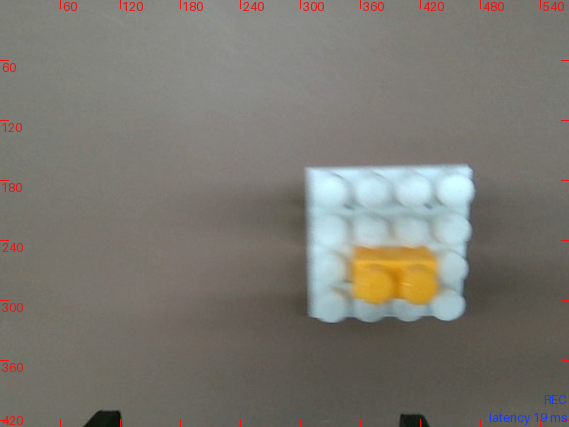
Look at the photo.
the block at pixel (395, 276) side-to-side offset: right by 87 millimetres
